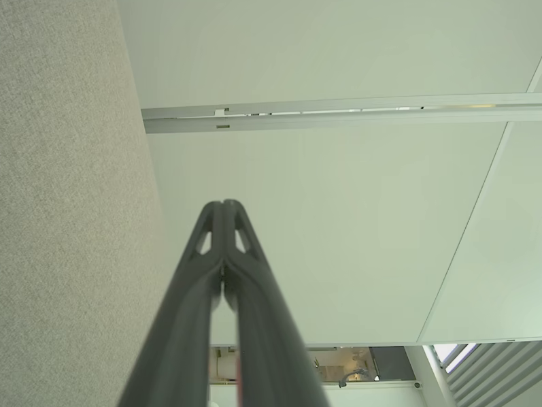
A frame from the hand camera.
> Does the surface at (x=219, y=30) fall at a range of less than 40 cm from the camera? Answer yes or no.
no
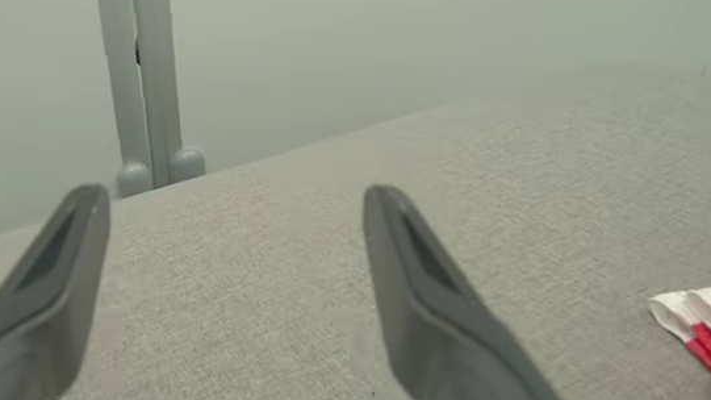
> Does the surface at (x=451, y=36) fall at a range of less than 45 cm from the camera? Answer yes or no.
no
